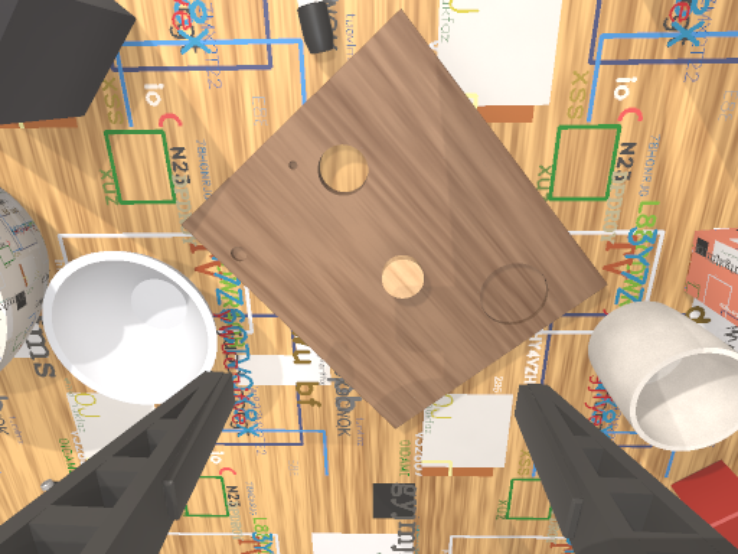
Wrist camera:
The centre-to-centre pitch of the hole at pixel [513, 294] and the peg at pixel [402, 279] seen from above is 0.07 m.
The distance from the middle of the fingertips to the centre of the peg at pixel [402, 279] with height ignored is 0.03 m.
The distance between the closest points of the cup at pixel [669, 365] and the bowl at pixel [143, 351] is 0.22 m.
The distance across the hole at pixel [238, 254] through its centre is 0.01 m.
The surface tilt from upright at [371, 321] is 90 degrees.
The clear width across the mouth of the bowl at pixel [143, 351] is 0.08 m.
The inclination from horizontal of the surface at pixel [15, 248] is 78 degrees.
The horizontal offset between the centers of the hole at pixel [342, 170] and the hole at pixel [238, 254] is 0.08 m.
